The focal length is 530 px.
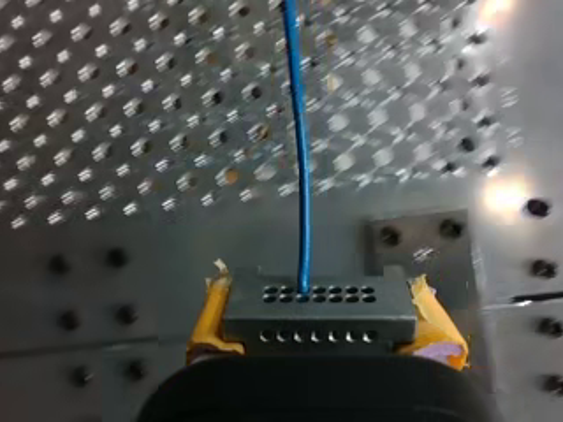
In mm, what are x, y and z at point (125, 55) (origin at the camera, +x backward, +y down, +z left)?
(-270, -77, 77)

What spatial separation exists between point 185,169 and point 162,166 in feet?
0.04

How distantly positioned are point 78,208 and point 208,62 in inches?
3.92

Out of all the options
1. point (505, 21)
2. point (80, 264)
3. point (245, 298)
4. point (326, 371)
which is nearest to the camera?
point (326, 371)

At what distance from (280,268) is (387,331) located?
162 millimetres

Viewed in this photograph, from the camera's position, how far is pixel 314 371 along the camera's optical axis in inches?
3.15

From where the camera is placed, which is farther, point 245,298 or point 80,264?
point 80,264

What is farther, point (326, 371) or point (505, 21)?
point (505, 21)

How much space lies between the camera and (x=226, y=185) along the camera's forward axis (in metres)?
0.27

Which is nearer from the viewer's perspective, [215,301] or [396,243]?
[215,301]

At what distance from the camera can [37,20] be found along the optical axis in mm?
274

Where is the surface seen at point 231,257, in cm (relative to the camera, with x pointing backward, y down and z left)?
(-27.1, 2.4, 2.6)

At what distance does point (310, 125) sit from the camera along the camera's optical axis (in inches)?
10.36

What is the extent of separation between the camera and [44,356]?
284mm

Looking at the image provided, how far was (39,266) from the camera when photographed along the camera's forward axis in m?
0.28

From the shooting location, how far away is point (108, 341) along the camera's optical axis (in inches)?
11.02

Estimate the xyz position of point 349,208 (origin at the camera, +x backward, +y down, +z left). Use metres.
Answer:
(-0.264, -0.001, -0.034)

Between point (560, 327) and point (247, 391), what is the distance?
0.23 metres

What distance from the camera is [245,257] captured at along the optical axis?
0.887 feet

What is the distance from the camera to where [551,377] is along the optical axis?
257mm

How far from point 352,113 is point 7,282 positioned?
198mm

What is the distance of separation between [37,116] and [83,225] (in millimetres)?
59

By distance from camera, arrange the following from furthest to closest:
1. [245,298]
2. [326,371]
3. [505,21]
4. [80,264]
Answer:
[80,264], [505,21], [245,298], [326,371]
